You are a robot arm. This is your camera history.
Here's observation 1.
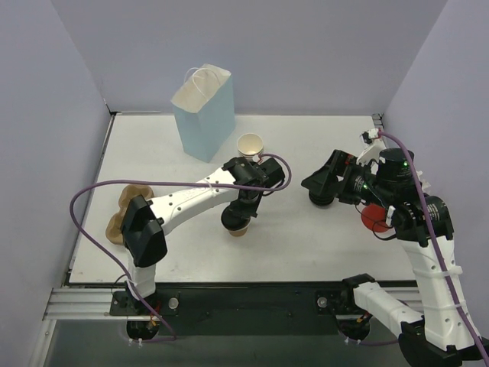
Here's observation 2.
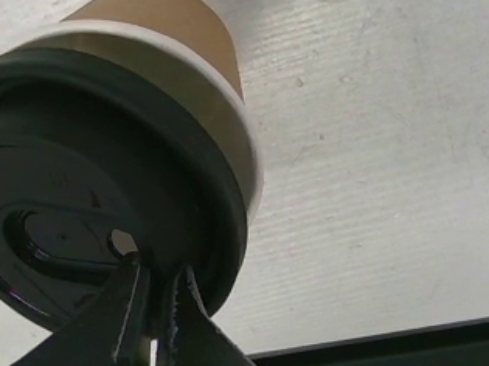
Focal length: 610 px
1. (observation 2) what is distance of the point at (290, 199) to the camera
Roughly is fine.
around 28 centimetres
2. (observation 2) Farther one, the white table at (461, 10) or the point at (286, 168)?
the point at (286, 168)
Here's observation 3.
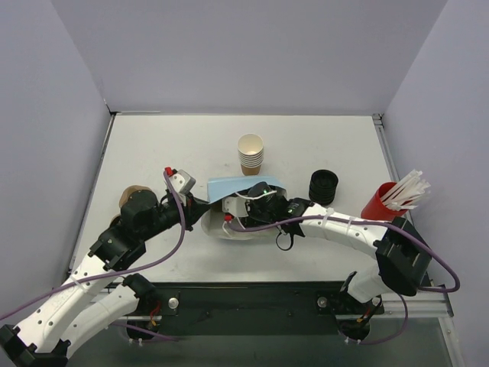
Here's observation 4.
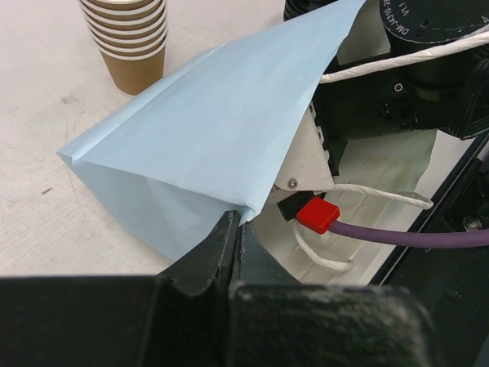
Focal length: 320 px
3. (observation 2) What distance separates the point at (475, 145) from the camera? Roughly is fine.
around 27 centimetres
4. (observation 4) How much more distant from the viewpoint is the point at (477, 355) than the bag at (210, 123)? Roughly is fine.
around 19 centimetres
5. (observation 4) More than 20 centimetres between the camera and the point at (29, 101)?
yes
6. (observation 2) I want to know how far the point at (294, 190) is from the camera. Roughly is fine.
around 28 centimetres
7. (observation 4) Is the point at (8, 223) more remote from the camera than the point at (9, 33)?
no
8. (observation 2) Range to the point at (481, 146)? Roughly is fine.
around 27 centimetres
